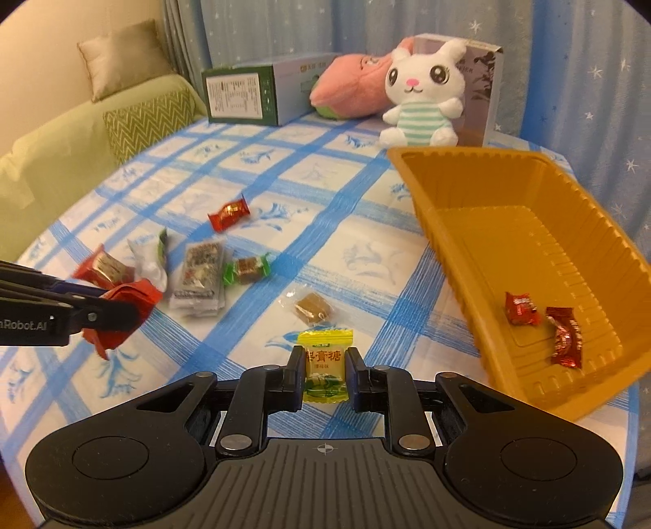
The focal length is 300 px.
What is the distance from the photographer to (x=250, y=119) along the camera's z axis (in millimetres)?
533

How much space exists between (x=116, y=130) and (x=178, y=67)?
52.8 cm

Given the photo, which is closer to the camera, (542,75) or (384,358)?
(384,358)

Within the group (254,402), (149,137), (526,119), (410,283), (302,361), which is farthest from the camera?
(149,137)

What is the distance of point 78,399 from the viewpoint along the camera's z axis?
0.602 ft

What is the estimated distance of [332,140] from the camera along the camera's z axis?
45.9 cm

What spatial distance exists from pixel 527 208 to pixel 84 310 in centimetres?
43.3

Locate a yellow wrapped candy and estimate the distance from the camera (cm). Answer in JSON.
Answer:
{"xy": [325, 362], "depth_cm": 13.9}

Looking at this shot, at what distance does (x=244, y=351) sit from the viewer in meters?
0.217

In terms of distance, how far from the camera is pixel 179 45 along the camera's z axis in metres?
1.043

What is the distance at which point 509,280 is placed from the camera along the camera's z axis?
240 mm

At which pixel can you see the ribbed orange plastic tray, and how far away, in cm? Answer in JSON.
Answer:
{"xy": [570, 261], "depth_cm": 24.8}

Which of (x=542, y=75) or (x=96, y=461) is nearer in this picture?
(x=96, y=461)

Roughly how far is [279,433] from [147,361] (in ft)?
0.407

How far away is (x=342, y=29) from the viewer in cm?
65.1

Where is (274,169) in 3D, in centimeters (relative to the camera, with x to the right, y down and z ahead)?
(-6.8, -15.5, 39.7)

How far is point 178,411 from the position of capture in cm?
6.4

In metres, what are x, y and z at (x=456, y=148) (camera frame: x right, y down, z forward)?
(0.139, -0.141, 0.279)

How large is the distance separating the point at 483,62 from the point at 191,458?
51.4 centimetres
